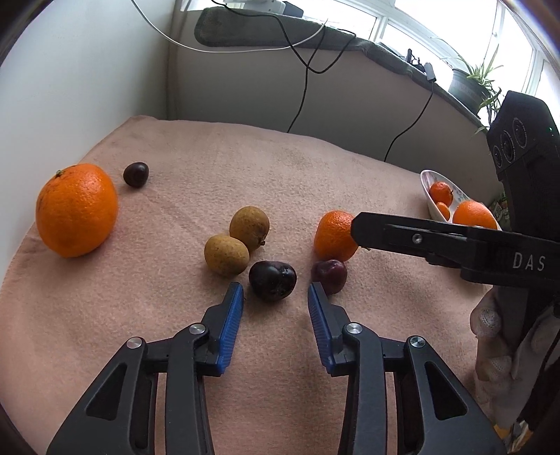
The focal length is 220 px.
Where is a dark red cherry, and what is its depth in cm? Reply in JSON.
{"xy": [329, 275], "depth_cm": 13.2}
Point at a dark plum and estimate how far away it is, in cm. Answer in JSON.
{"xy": [272, 280], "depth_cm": 11.7}
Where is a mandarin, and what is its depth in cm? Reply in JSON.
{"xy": [335, 235], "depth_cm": 14.0}
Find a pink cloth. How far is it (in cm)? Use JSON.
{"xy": [280, 350], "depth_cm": 10.7}
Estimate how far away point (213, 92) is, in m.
0.34
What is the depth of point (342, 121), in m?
0.39
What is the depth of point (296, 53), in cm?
24.4
